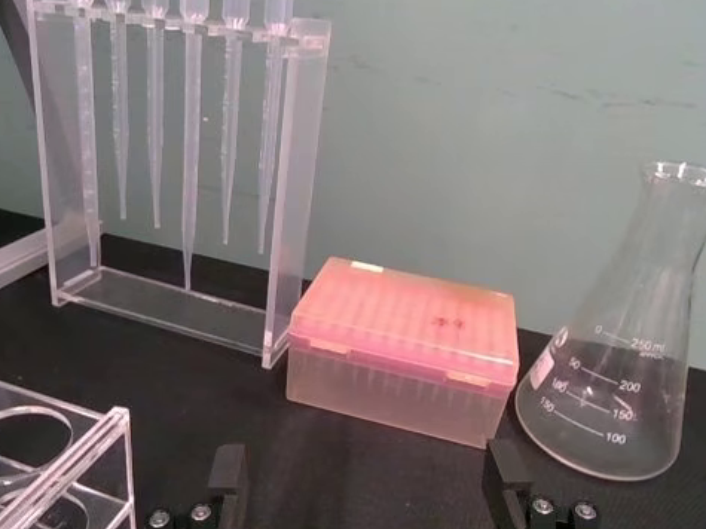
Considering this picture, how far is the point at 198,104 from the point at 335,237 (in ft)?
1.59

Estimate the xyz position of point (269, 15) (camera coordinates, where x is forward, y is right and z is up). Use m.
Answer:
(0.286, -0.041, 0.121)

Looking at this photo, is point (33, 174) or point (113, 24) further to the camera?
point (33, 174)

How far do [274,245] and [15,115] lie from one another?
0.71 metres

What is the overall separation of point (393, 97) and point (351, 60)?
65mm

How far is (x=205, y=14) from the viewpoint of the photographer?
0.30 m

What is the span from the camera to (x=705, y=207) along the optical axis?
25.2cm

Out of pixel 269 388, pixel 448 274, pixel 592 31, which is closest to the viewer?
pixel 269 388

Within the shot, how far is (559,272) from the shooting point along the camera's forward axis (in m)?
0.75

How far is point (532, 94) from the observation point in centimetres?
66.2

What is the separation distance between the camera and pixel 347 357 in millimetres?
298

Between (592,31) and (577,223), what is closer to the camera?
(592,31)

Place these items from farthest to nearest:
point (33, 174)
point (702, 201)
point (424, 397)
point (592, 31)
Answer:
point (33, 174) > point (592, 31) > point (424, 397) > point (702, 201)

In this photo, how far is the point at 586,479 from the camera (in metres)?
0.29

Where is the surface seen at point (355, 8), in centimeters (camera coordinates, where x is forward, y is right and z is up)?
(66.2, 0.3, 28.7)

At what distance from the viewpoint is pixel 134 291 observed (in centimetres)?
38.7

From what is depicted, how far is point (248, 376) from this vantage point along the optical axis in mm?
330

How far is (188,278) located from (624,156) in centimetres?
52.5

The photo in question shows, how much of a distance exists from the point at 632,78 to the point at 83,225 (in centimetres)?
56.3

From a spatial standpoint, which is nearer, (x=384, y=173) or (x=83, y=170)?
(x=83, y=170)

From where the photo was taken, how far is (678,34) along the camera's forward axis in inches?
23.87

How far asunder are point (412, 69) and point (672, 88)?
273mm

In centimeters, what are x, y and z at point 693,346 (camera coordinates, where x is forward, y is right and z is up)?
(75.0, 42.6, -10.4)
